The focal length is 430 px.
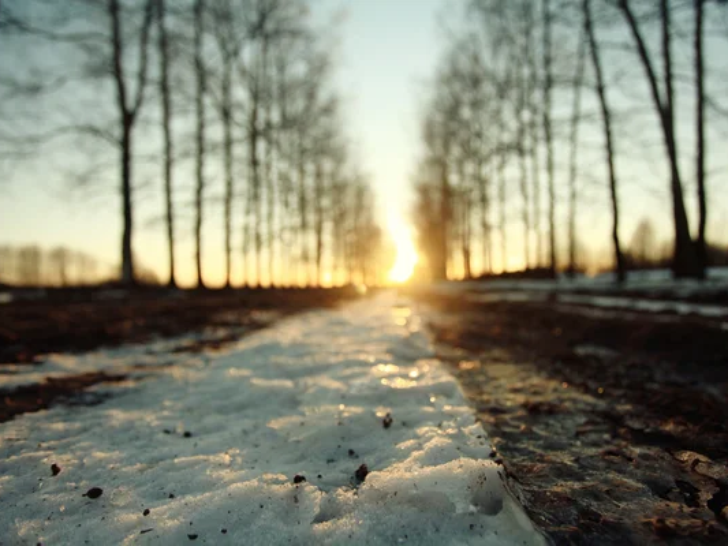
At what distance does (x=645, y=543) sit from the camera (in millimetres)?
1270

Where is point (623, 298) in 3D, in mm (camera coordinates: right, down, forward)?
(4943, 481, 7983)

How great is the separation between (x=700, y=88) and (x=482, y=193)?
469 inches

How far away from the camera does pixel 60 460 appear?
1.96 metres

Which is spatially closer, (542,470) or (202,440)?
(542,470)

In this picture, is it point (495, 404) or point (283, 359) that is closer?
point (495, 404)

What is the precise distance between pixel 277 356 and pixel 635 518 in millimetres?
3455

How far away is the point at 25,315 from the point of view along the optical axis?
18.6 ft

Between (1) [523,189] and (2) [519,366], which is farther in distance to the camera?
(1) [523,189]

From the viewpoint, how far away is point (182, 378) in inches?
139

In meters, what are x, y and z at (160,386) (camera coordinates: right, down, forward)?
(-1.51, 0.85, 3.26)

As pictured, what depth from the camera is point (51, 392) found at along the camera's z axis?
9.78 ft

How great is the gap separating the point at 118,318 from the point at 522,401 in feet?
17.8

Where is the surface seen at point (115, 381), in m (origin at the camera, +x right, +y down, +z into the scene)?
(-1.90, 0.83, 3.38)

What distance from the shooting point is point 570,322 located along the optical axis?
5963 mm

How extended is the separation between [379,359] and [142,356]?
7.74ft

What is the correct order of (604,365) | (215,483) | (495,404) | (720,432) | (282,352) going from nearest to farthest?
(215,483) < (720,432) < (495,404) < (604,365) < (282,352)

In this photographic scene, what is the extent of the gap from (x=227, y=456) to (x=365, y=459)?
635 mm

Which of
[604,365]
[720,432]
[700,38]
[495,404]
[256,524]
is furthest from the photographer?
[700,38]

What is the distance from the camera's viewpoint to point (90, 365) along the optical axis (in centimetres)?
391

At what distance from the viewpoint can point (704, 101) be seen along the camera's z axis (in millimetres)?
10462

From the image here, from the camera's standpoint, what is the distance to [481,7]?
19.1 meters

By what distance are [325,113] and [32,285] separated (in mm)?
14706
